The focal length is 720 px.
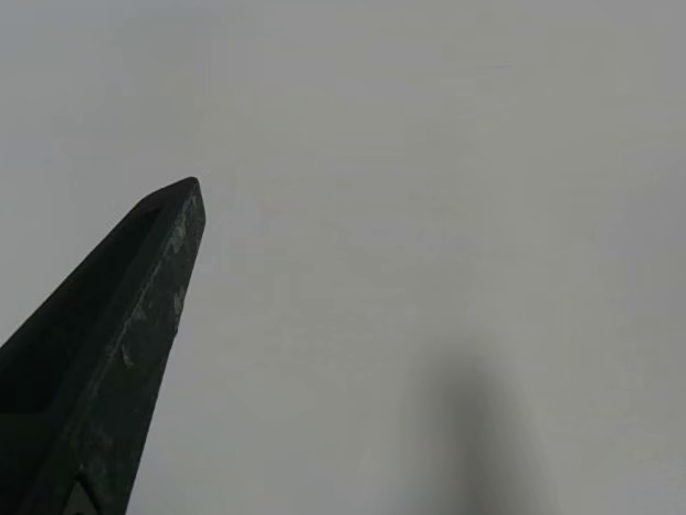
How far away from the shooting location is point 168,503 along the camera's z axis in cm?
17.7

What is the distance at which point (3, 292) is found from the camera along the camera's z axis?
22.7cm

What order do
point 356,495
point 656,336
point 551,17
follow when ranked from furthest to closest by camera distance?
point 551,17
point 656,336
point 356,495

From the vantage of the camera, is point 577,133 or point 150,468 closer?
point 150,468

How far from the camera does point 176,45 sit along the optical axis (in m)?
0.318

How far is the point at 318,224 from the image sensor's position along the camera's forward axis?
23.6cm

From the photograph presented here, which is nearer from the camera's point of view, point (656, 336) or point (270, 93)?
point (656, 336)

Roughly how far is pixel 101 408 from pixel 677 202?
20.6 cm

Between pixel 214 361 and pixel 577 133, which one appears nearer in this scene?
pixel 214 361

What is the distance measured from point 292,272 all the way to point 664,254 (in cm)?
11.6

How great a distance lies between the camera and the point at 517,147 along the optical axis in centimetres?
25.4

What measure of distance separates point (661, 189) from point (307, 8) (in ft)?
0.609

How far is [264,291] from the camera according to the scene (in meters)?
0.219

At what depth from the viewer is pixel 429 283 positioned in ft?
0.708

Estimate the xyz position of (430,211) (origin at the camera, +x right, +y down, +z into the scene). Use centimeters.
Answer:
(2.9, -1.5, 23.6)

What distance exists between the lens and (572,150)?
25.1 cm

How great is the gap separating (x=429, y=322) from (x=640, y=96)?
0.138 metres

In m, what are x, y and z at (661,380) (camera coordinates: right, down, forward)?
(0.086, 0.033, 0.187)

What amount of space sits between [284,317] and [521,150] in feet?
0.352

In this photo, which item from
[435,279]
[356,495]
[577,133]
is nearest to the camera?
[356,495]

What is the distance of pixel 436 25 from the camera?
0.315m

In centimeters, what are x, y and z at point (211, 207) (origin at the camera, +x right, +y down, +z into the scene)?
(-4.4, -1.7, 24.6)

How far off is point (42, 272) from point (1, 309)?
0.016 meters
